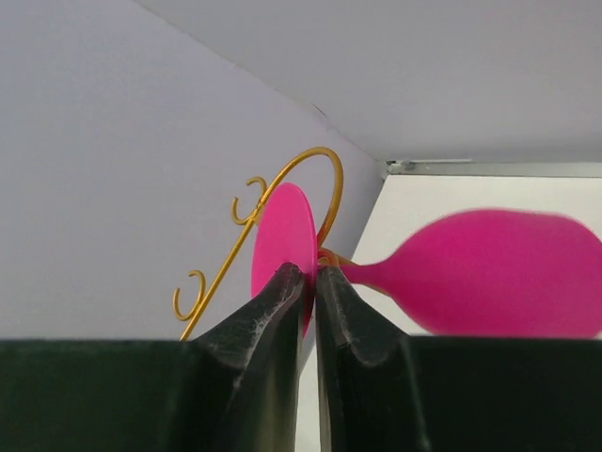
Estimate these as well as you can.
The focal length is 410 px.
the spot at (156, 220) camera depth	0.626 m
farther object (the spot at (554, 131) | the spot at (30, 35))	the spot at (30, 35)
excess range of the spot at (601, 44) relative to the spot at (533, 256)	0.126 m
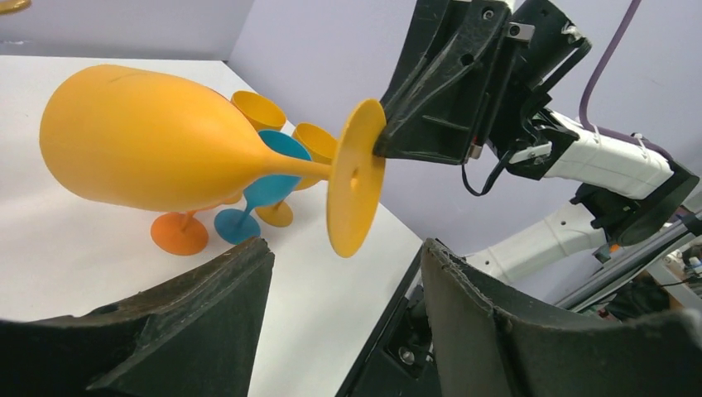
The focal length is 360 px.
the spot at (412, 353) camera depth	0.576 m
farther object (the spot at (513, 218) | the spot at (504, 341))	the spot at (513, 218)
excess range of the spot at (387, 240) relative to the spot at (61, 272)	0.407 m
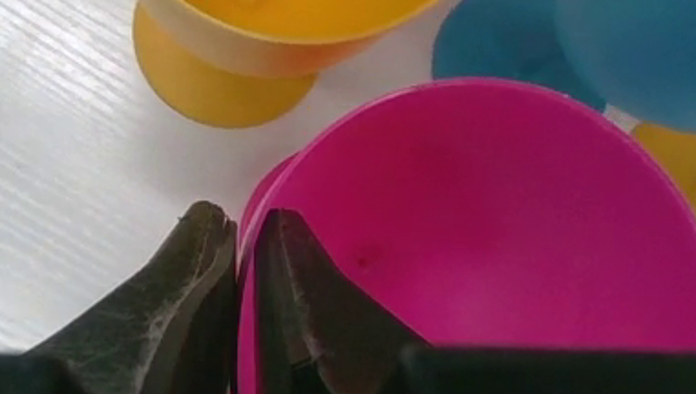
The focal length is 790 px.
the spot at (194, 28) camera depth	0.145 m
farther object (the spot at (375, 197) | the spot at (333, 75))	the spot at (333, 75)
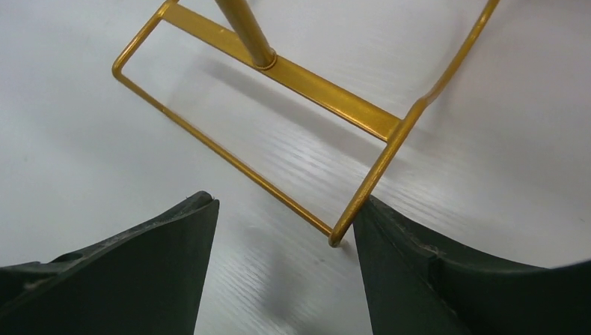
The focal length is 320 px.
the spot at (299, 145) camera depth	0.191 m
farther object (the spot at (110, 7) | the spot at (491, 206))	the spot at (110, 7)
